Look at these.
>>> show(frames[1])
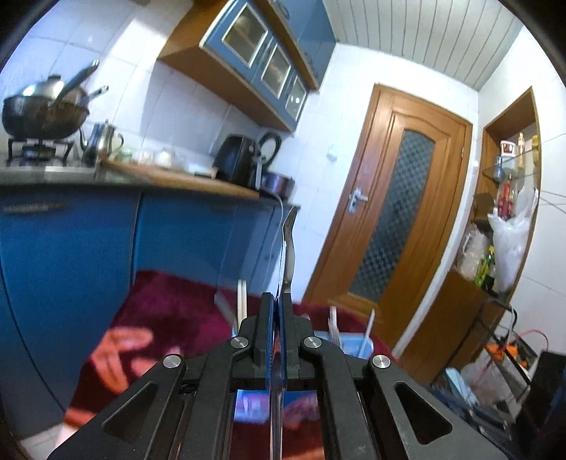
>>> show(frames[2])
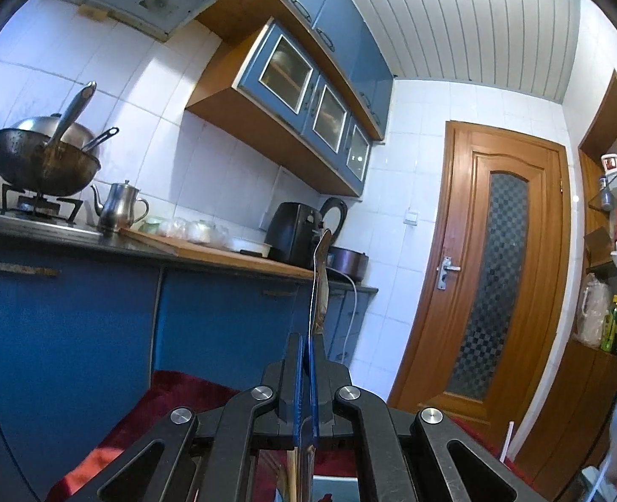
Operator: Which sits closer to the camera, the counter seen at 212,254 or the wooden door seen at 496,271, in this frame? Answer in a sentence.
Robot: Comparing how far the counter seen at 212,254 and the wooden door seen at 496,271 are from the camera, the nearer is the counter.
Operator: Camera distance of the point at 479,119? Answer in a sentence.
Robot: The camera's distance to the point at 479,119 comes out to 1.283m.
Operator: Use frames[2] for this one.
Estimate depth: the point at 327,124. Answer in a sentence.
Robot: The depth of the point at 327,124 is 1.148m.
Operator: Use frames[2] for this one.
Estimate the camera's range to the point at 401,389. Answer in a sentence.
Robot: The distance from the camera to the point at 401,389 is 1.254m.
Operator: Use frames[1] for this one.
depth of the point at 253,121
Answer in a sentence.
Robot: The point at 253,121 appears at a camera distance of 1.489m.
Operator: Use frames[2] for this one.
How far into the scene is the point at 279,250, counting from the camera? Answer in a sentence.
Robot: Along the camera's viewing axis, the point at 279,250 is 1.125m out.
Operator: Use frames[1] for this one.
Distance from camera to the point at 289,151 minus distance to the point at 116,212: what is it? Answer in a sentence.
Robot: The depth gap between the point at 116,212 and the farther point at 289,151 is 1.172m.
